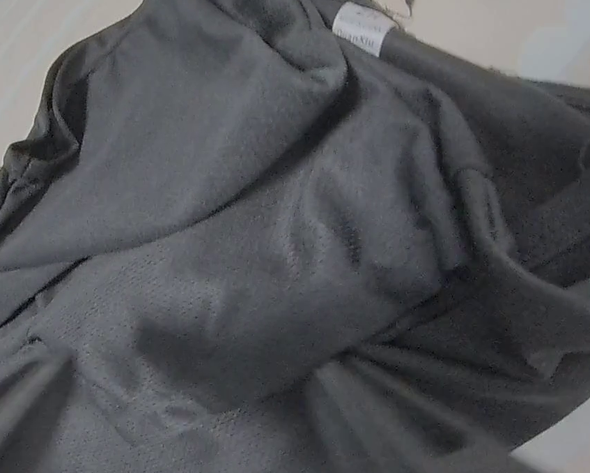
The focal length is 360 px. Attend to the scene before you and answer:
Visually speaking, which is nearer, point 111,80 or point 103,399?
point 103,399

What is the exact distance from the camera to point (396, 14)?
116 millimetres

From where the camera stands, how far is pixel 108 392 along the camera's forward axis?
0.11 m

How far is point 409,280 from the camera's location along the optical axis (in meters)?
0.09

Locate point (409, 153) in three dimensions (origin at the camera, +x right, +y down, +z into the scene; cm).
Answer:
(3.1, -2.0, 9.5)

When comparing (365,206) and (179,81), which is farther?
(179,81)

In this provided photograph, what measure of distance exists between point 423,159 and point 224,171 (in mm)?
56

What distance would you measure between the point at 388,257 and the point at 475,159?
34mm

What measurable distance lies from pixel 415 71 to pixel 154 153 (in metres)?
0.09

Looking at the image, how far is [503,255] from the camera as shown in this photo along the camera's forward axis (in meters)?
0.08

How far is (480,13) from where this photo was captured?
0.11m

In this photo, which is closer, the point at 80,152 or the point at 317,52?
the point at 317,52

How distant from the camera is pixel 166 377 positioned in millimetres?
103

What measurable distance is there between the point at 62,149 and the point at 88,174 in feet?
0.07

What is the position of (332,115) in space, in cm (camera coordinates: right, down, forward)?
(1.2, -3.4, 10.2)

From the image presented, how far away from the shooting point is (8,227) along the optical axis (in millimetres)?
137

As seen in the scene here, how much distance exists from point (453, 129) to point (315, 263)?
0.167 feet

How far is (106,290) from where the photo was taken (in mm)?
116

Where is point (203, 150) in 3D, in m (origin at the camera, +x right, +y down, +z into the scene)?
(-0.029, -0.027, 0.111)

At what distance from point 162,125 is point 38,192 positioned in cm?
7.3

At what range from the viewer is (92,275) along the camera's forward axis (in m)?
0.12
